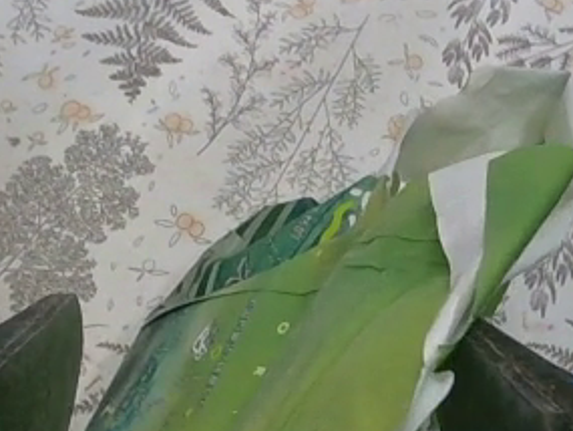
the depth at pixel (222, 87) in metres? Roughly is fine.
about 0.47 m
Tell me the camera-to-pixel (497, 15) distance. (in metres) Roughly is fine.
about 0.50 m
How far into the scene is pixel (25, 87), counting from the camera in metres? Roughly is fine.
about 0.46 m
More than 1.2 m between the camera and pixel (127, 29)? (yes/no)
no
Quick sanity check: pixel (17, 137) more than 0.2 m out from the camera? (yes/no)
yes
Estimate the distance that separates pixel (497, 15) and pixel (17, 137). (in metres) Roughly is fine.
about 0.30 m
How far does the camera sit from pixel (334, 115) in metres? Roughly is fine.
about 0.47 m
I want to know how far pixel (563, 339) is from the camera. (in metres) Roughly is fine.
about 0.43 m
